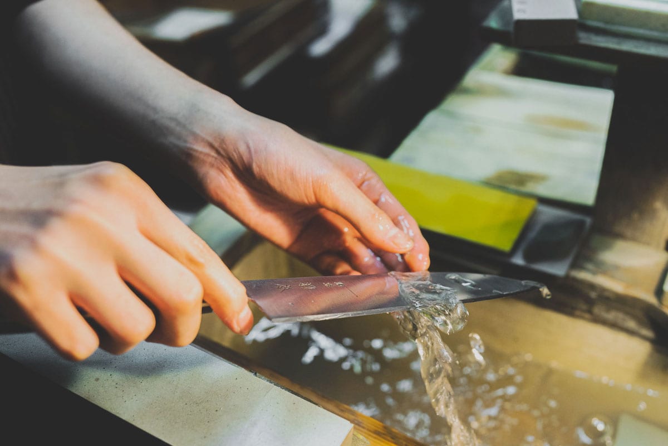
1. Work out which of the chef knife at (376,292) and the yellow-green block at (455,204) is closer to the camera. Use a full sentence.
Comparing the chef knife at (376,292) with the yellow-green block at (455,204), the nearer to the camera is the chef knife.
